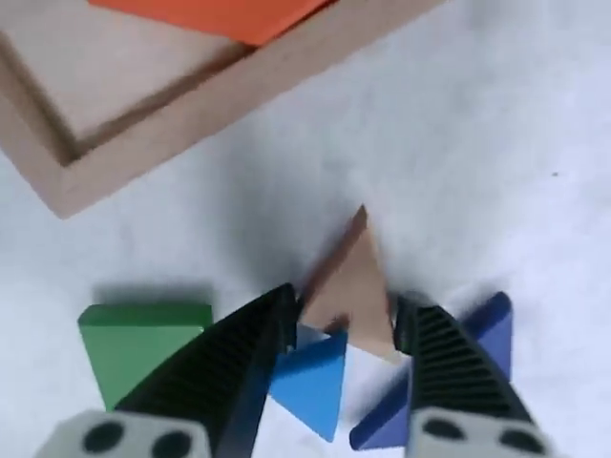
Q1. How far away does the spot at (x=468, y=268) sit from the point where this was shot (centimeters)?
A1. The spot at (x=468, y=268) is at a depth of 11.3 cm.

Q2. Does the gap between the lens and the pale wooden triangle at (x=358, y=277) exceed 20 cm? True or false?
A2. False.

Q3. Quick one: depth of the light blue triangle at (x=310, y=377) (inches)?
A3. Along the camera's viewing axis, the light blue triangle at (x=310, y=377) is 4.4 in out.

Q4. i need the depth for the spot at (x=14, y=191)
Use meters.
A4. The spot at (x=14, y=191) is at a depth of 0.102 m.

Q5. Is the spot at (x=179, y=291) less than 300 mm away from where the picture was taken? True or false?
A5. True.

